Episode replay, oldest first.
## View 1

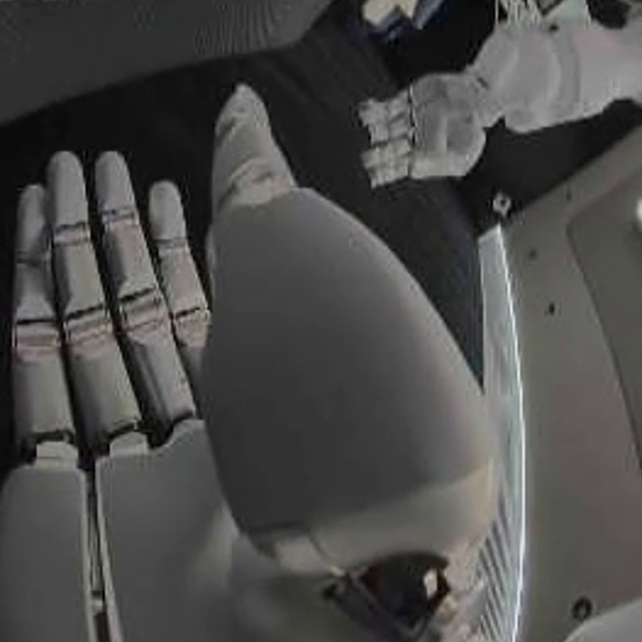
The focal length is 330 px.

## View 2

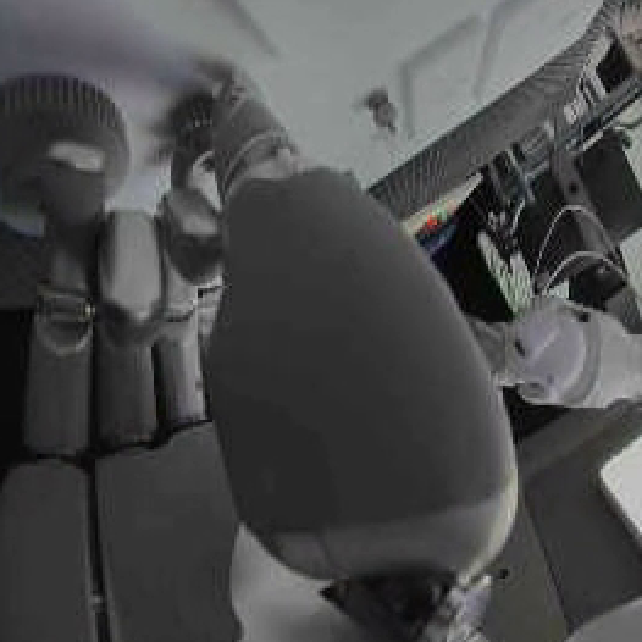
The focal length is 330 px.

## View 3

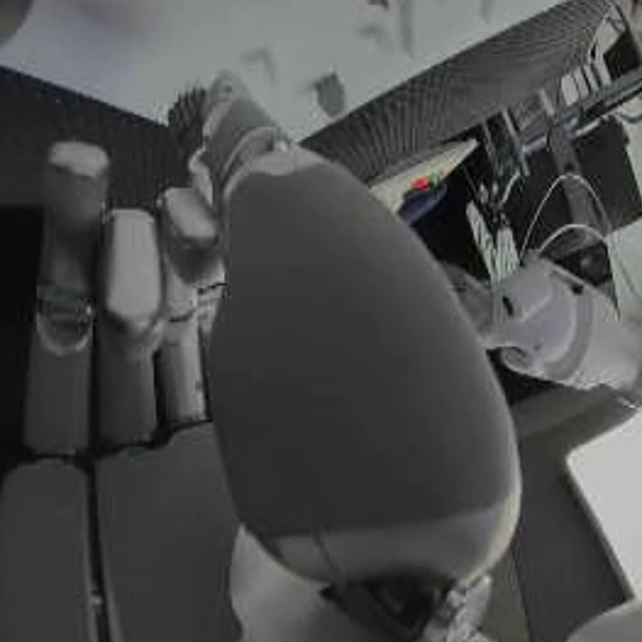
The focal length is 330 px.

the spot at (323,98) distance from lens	7.9 inches
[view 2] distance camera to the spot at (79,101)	2.6 inches
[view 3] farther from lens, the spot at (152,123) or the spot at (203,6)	the spot at (152,123)
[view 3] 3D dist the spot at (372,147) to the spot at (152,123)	13.2 inches
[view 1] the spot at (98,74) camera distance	9.9 inches
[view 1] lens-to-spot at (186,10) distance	11.2 inches
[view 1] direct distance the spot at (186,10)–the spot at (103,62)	4.5 inches
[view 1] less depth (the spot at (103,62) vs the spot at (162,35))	the spot at (103,62)
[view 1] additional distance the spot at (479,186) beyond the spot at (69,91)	105.6 inches
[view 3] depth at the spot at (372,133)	14.5 inches
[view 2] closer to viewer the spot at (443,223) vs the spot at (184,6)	the spot at (184,6)
